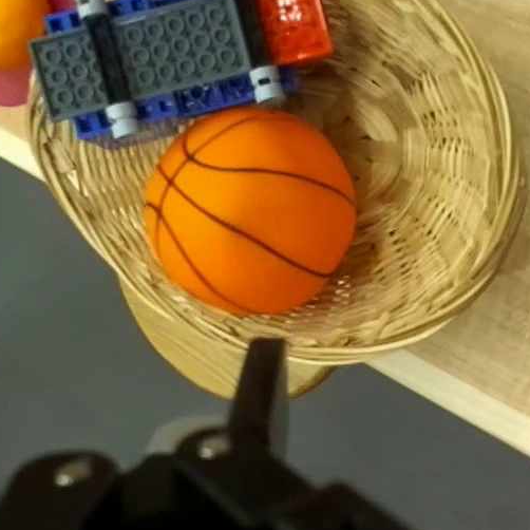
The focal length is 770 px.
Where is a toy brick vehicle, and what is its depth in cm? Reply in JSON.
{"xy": [148, 59], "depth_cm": 29.2}
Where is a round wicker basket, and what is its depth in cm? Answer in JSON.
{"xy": [401, 99], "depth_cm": 32.7}
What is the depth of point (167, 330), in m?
0.885
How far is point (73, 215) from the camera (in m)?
0.363
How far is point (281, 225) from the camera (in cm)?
29.3
